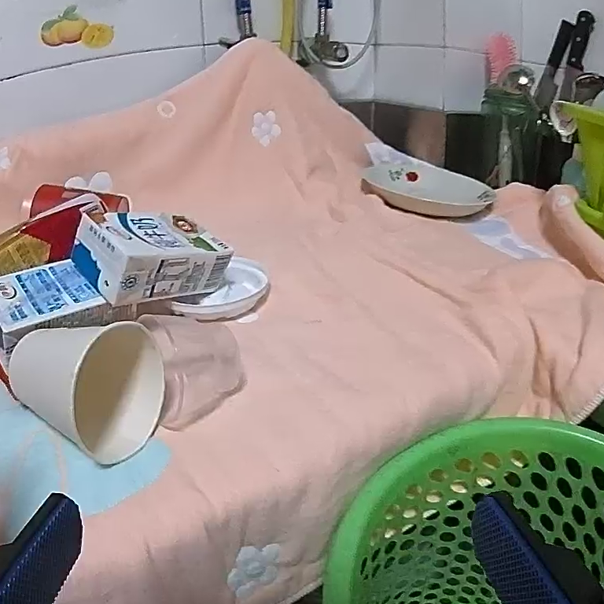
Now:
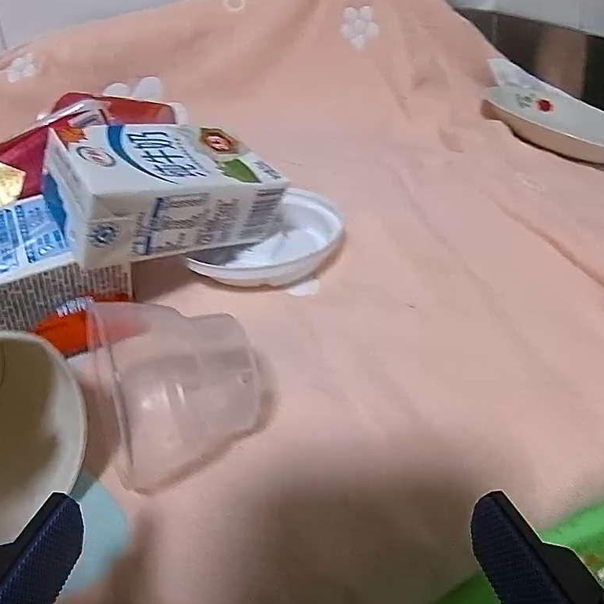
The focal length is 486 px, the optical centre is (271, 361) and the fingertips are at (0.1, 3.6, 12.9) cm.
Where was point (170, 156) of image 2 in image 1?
[159, 234]
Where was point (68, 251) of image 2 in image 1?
[99, 295]
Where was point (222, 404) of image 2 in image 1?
[210, 381]
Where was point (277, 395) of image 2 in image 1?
[244, 373]
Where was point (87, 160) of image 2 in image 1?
[115, 235]
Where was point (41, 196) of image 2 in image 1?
[69, 260]
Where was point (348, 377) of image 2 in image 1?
[285, 361]
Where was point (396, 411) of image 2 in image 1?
[318, 375]
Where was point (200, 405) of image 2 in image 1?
[196, 384]
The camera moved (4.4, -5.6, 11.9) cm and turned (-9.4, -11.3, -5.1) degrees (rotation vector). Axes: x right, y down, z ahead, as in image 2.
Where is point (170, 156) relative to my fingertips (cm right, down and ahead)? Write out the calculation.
Same point in image 1: (159, 234)
Lens distortion: large, but it has little effect on this depth
Corrected for the turn = (159, 234) rotated by (9.4, 11.3, 5.1) degrees = (269, 143)
Disparity in x = 269 - 170 = 99 px
Pixels from centre = 269 - 271 = -2 px
Depth = (focal length · move right - pixels from centre · move ahead) / disparity = (486 · 4.4 - (-2) · 11.9) / 99 = (2138.4 - (-23.8)) / 99 = 2162.2 / 99 = 21.8 cm
Right of the camera ≈ -4.9 cm
Down from the camera ≈ -10.0 cm
From the fingertips = (right, down, depth) - fingertips = (-4.9, -10.0, 21.8) - (0.1, 3.6, 12.9) = (-5.0, -13.6, 8.9) cm
If I closed now, would that point be between the fingertips? no
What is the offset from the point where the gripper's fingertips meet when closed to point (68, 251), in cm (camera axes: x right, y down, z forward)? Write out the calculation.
Same point in image 1: (99, 295)
Lens distortion: large, but it has little effect on this depth
Corrected for the turn = (99, 295) rotated by (9.4, 11.3, 5.1) degrees = (207, 205)
Disparity in x = 207 - 68 = 139 px
Pixels from centre = 207 - 271 = -64 px
Depth = (focal length · move right - pixels from centre · move ahead) / disparity = (486 · 4.4 - (-64) · 11.9) / 139 = (2138.4 - (-761.6)) / 139 = 2900 / 139 = 20.9 cm
Right of the camera ≈ -9.5 cm
Down from the camera ≈ -5.2 cm
From the fingertips = (right, down, depth) - fingertips = (-9.5, -5.2, 20.9) - (0.1, 3.6, 12.9) = (-9.6, -8.8, 8.0) cm
If I closed now, would that point be between the fingertips? no
